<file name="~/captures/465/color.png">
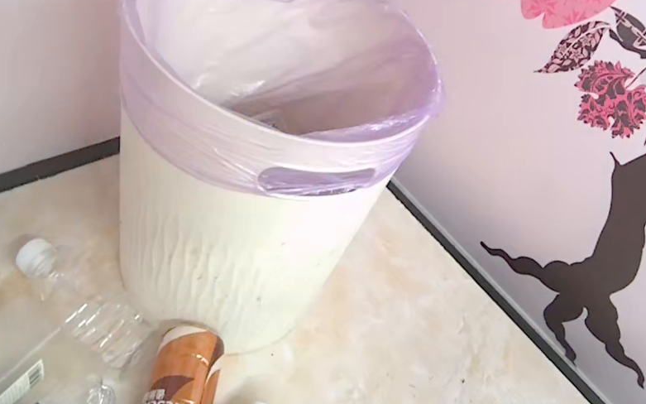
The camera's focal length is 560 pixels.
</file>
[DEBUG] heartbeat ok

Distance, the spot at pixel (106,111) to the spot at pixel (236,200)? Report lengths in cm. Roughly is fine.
Approximately 39 centimetres.
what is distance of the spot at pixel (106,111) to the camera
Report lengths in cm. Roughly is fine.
It's about 71 centimetres away.
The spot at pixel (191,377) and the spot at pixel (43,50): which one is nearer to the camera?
I'd say the spot at pixel (191,377).
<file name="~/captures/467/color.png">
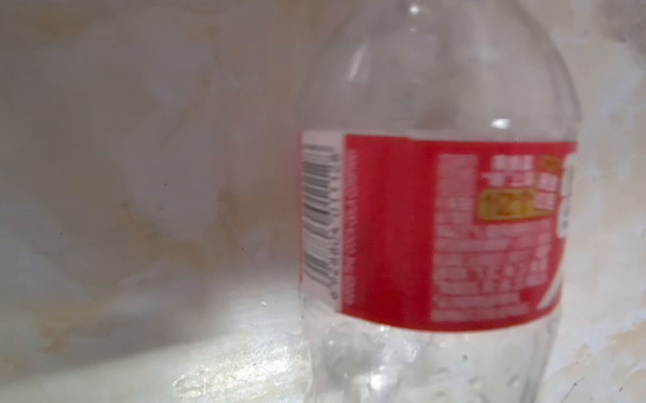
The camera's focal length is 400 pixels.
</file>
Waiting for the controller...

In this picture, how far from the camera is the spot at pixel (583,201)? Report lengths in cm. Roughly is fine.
That's 14 centimetres.
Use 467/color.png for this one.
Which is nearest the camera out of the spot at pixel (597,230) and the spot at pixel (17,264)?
The spot at pixel (17,264), I think.
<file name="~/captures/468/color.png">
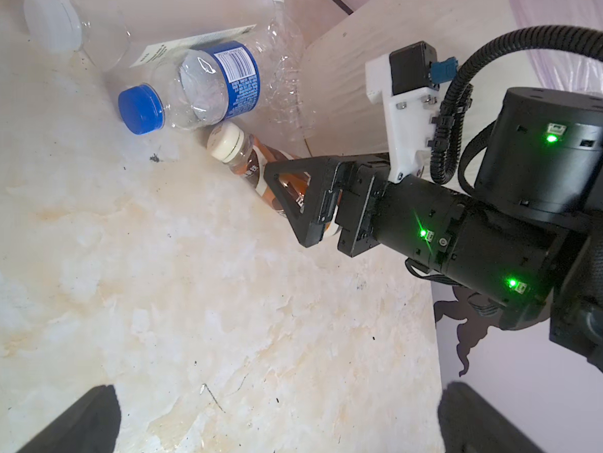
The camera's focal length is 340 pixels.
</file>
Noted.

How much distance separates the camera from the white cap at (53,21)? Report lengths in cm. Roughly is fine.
Close to 18 centimetres.
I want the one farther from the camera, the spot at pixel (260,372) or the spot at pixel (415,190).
The spot at pixel (260,372) lies farther out.
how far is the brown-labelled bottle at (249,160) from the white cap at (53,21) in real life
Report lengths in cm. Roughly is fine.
My estimate is 16 centimetres.
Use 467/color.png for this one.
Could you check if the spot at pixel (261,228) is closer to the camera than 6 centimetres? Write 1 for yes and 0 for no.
0
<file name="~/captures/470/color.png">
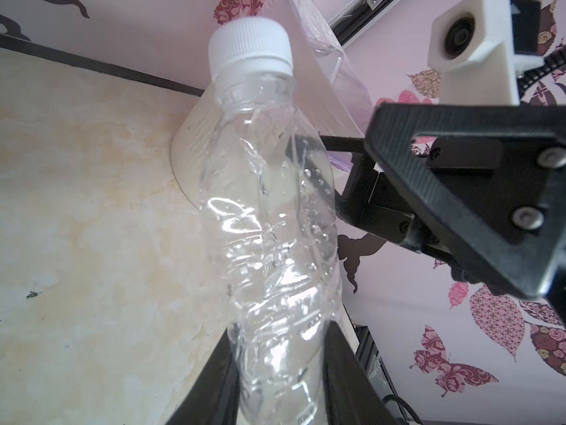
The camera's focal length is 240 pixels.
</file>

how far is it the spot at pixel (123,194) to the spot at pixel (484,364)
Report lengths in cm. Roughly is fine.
Approximately 85 centimetres.
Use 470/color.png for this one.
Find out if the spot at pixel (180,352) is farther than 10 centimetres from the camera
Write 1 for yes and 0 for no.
1
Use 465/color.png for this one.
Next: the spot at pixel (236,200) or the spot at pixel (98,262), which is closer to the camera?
The spot at pixel (236,200) is closer.
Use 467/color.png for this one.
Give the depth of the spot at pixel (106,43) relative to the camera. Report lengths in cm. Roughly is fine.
The camera is 11 centimetres from the spot at pixel (106,43).
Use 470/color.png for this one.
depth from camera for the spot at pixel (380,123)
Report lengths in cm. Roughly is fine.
About 8 centimetres from the camera.
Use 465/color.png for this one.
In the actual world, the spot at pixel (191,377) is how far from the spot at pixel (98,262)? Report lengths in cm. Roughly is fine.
My estimate is 18 centimetres.
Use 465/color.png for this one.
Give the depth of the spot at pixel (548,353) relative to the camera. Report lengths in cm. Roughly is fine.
Somewhere near 73 centimetres.
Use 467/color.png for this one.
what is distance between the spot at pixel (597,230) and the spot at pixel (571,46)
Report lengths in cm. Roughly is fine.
~7 centimetres
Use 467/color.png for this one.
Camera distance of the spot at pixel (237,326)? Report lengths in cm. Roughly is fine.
Roughly 12 centimetres.
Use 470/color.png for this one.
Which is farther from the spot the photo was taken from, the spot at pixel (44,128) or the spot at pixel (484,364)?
The spot at pixel (484,364) is further away.
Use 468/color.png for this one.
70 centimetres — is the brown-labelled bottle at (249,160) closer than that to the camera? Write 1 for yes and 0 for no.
1
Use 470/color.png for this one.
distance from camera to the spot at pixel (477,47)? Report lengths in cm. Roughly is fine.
That's 13 centimetres.
